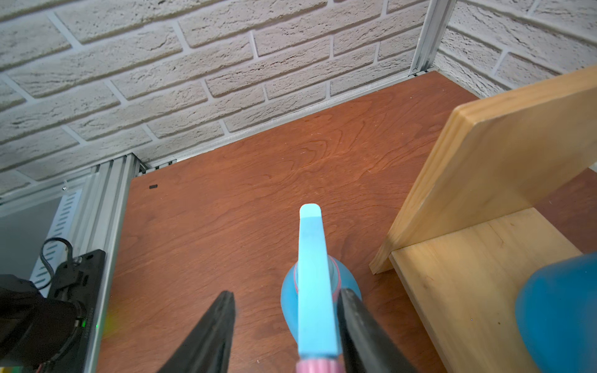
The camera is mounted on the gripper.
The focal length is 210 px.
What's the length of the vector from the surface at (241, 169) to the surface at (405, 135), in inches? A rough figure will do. About 12 inches
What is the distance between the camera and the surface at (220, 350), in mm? About 80 millimeters
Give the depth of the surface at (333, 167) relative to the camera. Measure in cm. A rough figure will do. About 37 centimeters
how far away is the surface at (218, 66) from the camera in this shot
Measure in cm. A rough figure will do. About 40 centimeters
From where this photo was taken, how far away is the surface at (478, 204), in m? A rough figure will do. About 0.17 meters
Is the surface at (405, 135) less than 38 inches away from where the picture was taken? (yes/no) Yes
